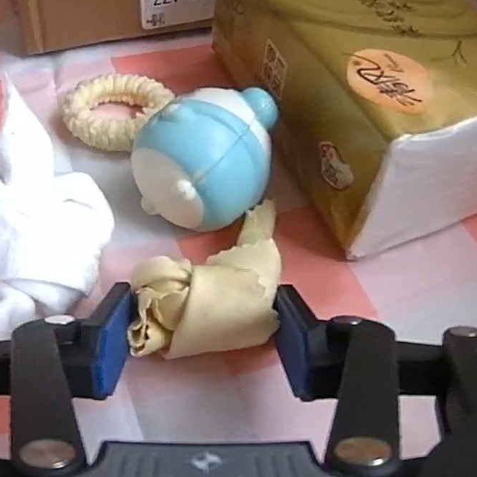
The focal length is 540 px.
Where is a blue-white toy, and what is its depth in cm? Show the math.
Location: (205, 165)
Endpoints: (203, 88), (203, 231)
Apparent span = 231 − 88 = 143 px
Real span ≈ 4.7 cm
Distance = focal length × real span / apparent span = 540 × 4.7 / 143 = 17.7 cm
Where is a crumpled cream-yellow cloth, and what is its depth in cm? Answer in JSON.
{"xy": [205, 305], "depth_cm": 13.4}
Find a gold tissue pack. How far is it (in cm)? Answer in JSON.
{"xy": [385, 89], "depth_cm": 15.8}
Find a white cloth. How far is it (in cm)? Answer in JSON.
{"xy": [39, 219], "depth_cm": 15.2}
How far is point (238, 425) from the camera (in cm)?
14.3
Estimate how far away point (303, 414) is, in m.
0.15
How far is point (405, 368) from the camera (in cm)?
9.5
